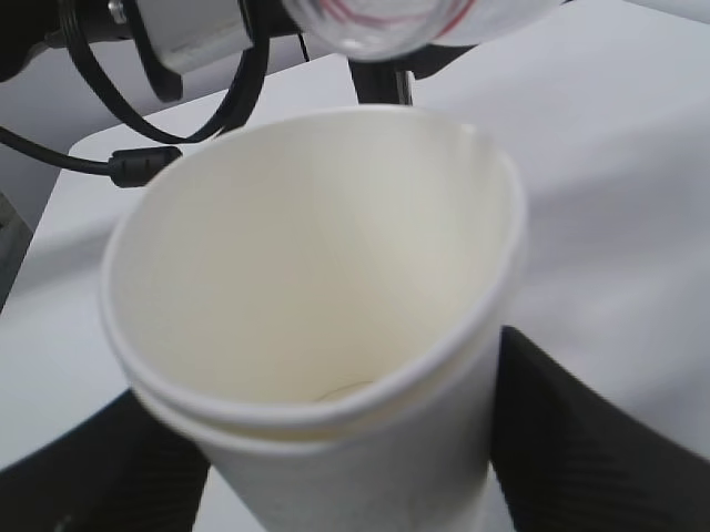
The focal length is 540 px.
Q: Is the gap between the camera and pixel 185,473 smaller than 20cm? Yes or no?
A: Yes
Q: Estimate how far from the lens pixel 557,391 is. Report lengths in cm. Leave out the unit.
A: 8.7
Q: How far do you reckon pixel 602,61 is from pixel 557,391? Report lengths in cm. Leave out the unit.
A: 47.1
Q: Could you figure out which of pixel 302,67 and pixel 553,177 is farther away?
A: pixel 302,67
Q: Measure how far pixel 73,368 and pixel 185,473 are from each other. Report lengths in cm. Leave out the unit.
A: 28.6
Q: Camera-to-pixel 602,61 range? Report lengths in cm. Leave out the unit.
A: 47.9
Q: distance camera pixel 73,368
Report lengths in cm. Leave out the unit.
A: 33.6
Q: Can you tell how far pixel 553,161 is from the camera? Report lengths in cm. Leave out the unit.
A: 37.8
